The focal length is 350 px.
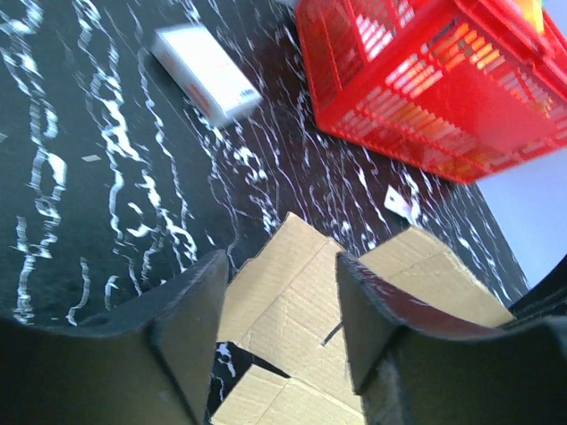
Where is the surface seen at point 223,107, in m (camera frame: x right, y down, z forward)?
(-0.062, -0.107, 0.358)

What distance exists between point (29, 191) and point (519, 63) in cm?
47.7

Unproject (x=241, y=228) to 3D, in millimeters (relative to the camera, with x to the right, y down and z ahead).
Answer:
(-41, 16, 340)

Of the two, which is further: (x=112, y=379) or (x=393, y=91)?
(x=393, y=91)

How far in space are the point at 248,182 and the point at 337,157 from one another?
166 millimetres

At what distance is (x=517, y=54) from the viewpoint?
0.360 m

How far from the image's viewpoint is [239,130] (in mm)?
398

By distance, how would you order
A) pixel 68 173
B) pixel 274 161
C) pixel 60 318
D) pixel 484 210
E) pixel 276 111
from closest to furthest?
pixel 60 318 → pixel 68 173 → pixel 274 161 → pixel 276 111 → pixel 484 210

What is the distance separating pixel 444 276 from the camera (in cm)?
21.9

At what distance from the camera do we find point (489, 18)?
0.315 m

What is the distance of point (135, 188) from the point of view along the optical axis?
0.971 feet

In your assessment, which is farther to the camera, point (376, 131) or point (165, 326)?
point (376, 131)

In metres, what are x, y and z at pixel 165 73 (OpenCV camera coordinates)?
(-0.126, -0.148, 0.371)

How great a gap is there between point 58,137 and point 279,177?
21.6 centimetres

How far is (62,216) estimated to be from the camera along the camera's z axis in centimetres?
25.3

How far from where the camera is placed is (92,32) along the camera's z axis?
340mm

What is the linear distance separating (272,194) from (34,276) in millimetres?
226

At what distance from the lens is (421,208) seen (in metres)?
0.561

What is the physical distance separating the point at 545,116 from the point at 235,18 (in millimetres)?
450

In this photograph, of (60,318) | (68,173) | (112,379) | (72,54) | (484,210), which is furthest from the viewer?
(484,210)

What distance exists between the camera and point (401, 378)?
0.202 feet

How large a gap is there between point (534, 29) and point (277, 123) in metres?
0.279

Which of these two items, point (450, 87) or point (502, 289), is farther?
point (502, 289)
